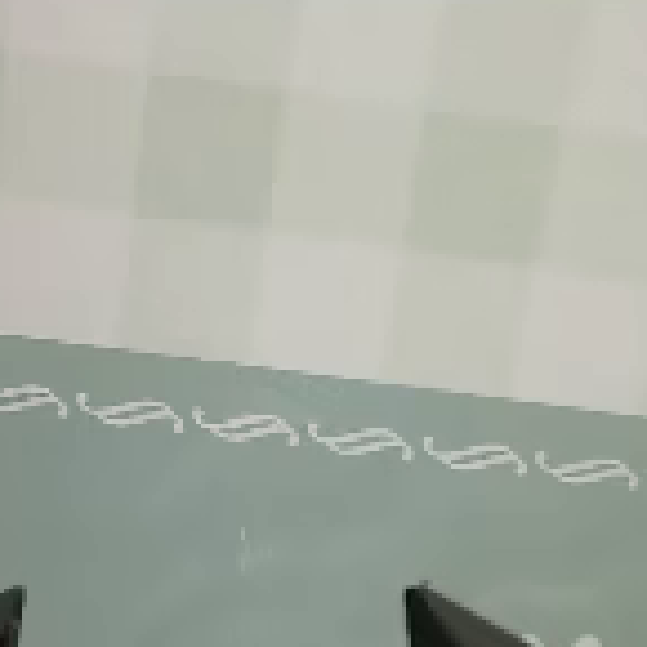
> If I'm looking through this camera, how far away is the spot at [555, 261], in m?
0.316 m
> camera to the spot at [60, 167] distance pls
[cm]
29.4 cm
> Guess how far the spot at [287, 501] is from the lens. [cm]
31.5 cm
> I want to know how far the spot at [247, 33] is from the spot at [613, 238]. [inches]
4.8 in
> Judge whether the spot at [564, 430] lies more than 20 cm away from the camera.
Yes
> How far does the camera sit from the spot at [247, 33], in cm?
29.5 cm
